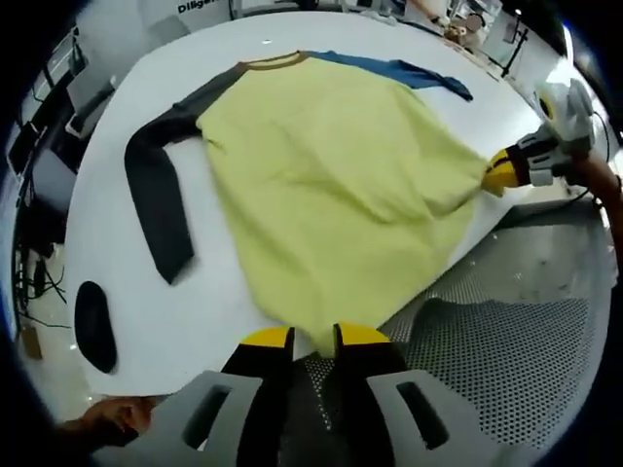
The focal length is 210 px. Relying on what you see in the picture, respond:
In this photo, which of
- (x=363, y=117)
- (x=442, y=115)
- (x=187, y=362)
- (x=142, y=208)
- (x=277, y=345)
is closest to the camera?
(x=277, y=345)

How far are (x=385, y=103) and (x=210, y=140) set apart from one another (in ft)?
0.79

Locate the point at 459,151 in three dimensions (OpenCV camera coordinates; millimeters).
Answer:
(199, -113, 217)

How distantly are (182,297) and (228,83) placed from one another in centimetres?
31.0

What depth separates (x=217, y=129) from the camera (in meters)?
0.20

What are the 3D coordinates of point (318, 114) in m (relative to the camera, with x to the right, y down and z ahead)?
(0.004, -0.145, 0.222)

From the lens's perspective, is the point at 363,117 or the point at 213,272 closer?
the point at 213,272

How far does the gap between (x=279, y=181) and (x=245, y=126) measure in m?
0.09

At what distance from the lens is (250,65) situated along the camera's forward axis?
0.26m

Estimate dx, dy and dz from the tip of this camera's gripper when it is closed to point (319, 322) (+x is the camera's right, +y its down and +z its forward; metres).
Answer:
(0.006, 0.016, 0.021)

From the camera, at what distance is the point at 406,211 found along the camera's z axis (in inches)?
7.29

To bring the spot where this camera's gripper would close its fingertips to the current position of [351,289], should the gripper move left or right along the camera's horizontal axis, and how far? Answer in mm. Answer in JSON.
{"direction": "right", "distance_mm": 31}

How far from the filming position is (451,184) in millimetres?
201

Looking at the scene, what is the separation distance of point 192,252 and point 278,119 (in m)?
0.17

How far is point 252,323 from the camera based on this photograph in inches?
5.67

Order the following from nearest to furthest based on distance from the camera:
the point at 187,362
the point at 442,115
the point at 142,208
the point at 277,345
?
the point at 277,345 → the point at 187,362 → the point at 142,208 → the point at 442,115

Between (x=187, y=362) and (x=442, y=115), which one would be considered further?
(x=442, y=115)

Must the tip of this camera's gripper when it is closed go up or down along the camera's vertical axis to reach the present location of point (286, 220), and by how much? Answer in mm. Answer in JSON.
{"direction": "up", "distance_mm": 61}

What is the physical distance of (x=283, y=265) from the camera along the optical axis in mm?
159

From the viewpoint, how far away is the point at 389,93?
25.9 centimetres

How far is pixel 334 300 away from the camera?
0.501 feet

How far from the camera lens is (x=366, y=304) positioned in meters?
0.15

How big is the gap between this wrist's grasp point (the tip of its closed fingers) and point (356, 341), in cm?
4.3

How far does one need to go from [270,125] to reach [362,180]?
123 millimetres

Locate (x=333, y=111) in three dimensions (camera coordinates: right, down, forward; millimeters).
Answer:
(22, -153, 226)

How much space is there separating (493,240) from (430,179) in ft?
0.37

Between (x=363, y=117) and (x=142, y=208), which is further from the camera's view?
(x=363, y=117)
